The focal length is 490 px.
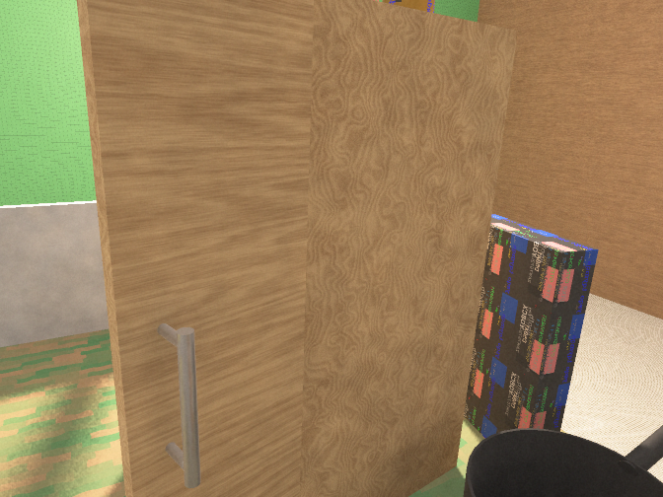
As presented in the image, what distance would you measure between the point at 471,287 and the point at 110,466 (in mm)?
512

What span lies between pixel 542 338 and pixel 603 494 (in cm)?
17.7

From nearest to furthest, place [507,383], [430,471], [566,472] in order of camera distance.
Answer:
1. [566,472]
2. [430,471]
3. [507,383]

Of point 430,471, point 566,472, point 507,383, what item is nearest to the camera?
point 566,472

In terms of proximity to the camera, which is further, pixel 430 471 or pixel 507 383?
pixel 507 383

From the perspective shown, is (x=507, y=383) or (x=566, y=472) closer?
(x=566, y=472)

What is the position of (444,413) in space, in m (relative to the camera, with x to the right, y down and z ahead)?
(0.140, 0.205, 0.606)

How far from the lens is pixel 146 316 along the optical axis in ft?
1.007

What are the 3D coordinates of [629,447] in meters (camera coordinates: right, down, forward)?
(1.324, 0.883, 2.173)

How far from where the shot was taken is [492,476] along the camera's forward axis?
0.562m

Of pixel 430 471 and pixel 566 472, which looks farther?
pixel 430 471

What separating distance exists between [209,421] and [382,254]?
21.2 centimetres

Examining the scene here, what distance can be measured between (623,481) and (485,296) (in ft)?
0.873

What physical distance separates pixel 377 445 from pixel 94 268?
2.248 ft

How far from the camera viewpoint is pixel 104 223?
0.280 metres

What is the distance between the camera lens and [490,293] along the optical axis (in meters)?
0.684

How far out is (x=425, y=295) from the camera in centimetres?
52.1

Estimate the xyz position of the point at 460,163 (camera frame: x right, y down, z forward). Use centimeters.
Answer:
(13.2, -8.8, 50.0)

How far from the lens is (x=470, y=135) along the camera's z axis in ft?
1.636

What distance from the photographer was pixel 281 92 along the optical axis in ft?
1.121

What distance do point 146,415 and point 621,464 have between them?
0.491 m

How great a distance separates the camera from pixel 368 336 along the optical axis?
48.1cm

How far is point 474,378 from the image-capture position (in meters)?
0.733
